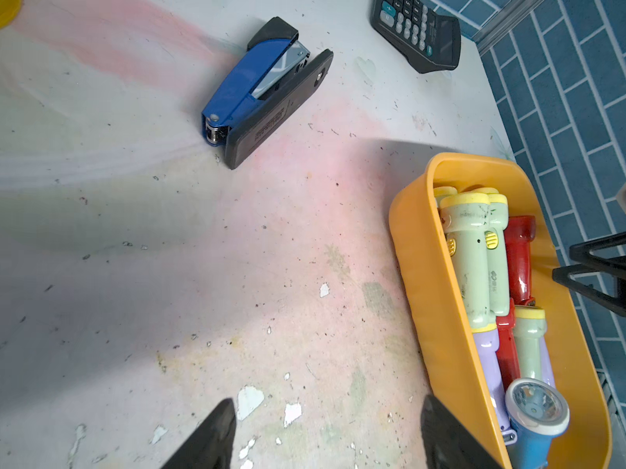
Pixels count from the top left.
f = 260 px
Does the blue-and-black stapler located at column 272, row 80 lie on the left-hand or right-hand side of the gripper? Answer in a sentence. Compared with the jaws, the blue-and-black stapler located at column 272, row 80 is off to the left.
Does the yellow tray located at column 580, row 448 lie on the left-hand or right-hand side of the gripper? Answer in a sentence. Compared with the jaws, the yellow tray located at column 580, row 448 is off to the right.
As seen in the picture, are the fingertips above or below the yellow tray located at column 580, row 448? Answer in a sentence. In the picture, the fingertips are above the yellow tray located at column 580, row 448.
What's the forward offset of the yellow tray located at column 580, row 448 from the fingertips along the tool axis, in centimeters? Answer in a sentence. The forward distance from the fingertips along the tool axis to the yellow tray located at column 580, row 448 is 12.1 centimeters.
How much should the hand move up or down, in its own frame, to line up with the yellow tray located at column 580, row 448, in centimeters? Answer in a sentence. For the arm to point straight at the yellow tray located at column 580, row 448, its up/down shift in the tool frame is 25.8 centimeters down.
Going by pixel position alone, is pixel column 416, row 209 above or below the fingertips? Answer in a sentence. Pixel column 416, row 209 appears above the fingertips in the image.
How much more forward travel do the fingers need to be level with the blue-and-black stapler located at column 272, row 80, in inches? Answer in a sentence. In the gripper's forward direction, the gap from the tips to the blue-and-black stapler located at column 272, row 80 measures 7.9 inches.
